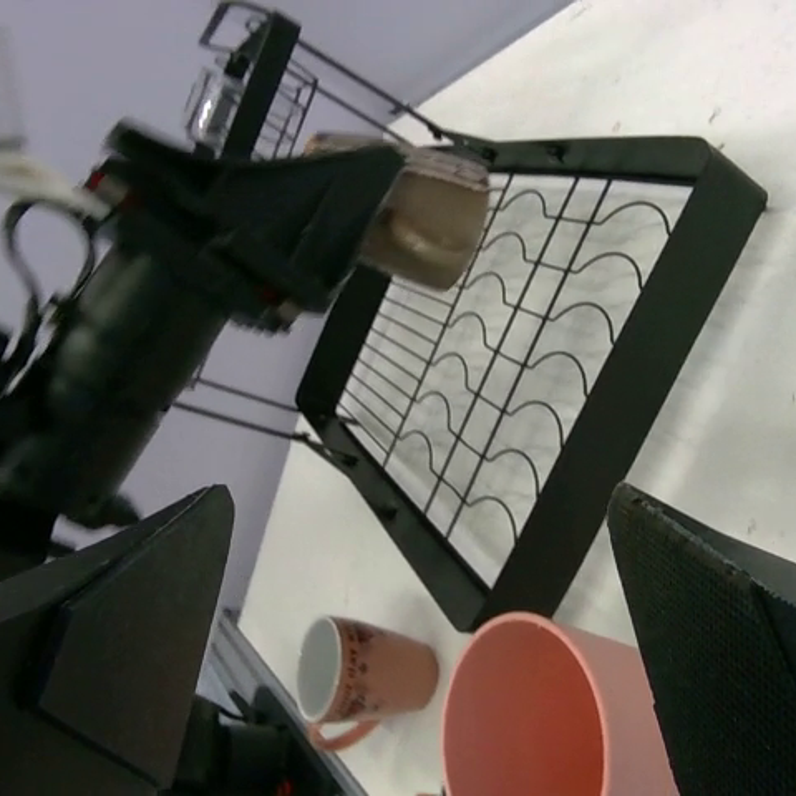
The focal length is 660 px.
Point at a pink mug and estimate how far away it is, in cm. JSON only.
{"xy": [364, 672], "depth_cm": 42.8}
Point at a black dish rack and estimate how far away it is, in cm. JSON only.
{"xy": [485, 410], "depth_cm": 47.8}
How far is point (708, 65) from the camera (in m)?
0.422
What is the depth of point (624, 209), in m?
0.419
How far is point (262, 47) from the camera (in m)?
0.386
